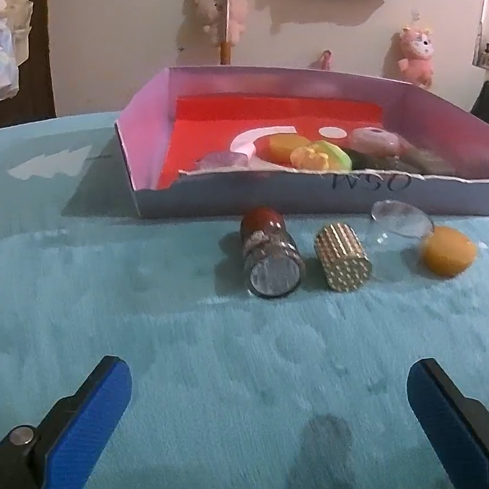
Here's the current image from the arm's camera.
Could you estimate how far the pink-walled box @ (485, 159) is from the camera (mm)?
286 mm
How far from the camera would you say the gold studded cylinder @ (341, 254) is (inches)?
6.9 in
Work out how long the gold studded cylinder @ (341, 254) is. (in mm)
38 mm
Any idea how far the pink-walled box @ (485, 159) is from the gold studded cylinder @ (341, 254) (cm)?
22.7 cm
